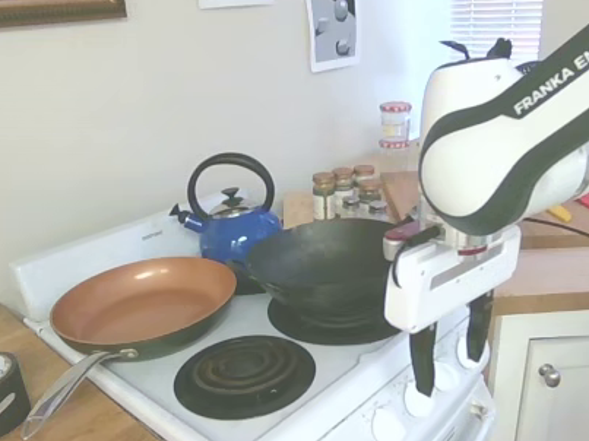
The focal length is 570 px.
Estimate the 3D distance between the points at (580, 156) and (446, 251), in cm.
15.9
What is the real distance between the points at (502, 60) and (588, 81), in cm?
17.5
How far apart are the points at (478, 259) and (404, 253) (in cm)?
11.7
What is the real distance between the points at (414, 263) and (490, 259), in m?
0.13
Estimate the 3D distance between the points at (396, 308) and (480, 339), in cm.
16.4
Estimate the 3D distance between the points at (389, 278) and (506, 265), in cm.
17.3
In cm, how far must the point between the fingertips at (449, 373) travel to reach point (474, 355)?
4.2
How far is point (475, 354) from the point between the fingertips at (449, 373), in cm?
4.3
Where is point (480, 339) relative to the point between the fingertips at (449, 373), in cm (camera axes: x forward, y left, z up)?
0.4, -3.7, 3.8
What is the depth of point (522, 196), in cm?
41.6
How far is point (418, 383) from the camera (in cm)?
64.2
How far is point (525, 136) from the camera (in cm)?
39.8
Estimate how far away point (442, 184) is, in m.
0.45
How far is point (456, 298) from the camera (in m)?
0.60
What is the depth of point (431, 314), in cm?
57.9
